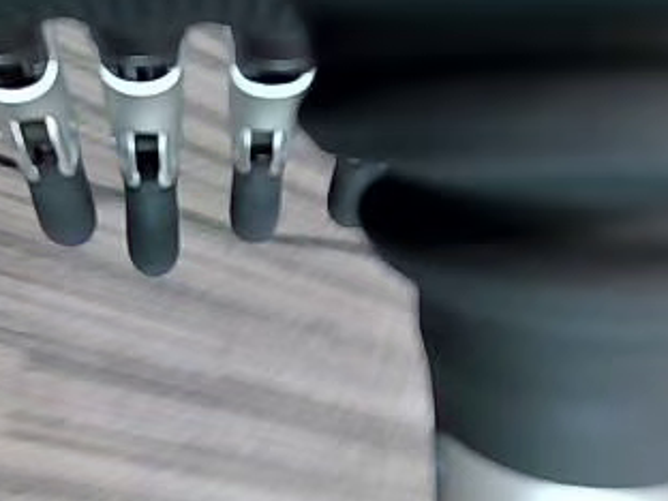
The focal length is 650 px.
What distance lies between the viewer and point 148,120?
144 mm

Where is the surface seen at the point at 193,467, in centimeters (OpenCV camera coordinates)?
(-12.2, 19.1, 54.5)

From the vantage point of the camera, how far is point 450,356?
97 mm

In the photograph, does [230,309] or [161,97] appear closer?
[161,97]

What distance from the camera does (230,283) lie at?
59.1 centimetres

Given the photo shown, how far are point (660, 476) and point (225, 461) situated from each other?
1.673 feet

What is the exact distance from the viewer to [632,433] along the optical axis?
0.095 meters

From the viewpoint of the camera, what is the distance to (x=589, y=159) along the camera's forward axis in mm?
70

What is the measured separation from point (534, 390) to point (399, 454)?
0.590 meters

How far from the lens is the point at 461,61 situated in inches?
2.77

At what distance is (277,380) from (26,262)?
0.809 ft

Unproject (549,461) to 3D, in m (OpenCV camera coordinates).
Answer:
(0.030, 0.030, 0.096)

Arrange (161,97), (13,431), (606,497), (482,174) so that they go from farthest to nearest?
(13,431) > (161,97) > (606,497) > (482,174)

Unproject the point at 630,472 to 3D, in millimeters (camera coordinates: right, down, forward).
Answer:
(41, 31, 96)

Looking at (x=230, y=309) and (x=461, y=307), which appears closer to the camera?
(x=461, y=307)

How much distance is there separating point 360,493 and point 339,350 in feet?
0.471

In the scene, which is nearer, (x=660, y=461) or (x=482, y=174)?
(x=482, y=174)

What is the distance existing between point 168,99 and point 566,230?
92 millimetres

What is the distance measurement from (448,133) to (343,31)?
0.015 m

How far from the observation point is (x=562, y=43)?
6.9 cm

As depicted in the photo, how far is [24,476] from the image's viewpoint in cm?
47.5

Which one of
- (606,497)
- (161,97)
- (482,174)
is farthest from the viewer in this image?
(161,97)

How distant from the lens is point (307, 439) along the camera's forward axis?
0.603 m
